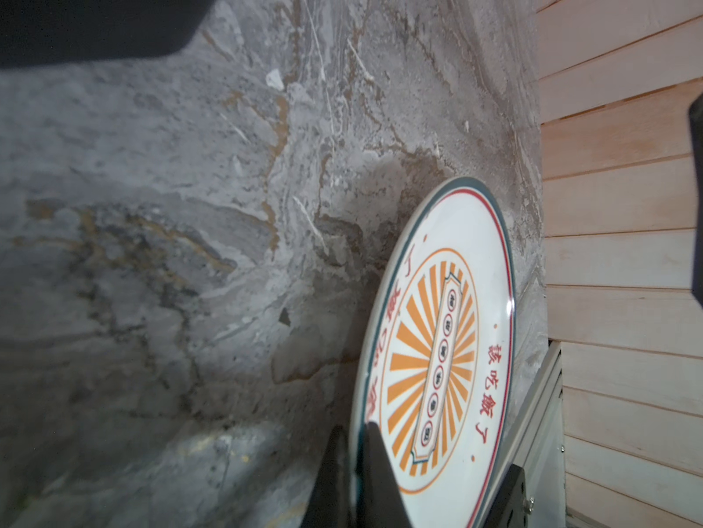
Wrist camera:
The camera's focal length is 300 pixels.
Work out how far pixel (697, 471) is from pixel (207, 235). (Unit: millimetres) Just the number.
592

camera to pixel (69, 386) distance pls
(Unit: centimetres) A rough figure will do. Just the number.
6

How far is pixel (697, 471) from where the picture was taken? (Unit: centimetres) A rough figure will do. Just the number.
35

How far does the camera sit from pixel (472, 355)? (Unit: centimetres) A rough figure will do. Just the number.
19

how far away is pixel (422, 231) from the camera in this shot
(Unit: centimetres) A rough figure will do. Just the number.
13

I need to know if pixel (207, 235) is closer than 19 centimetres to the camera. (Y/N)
Y.

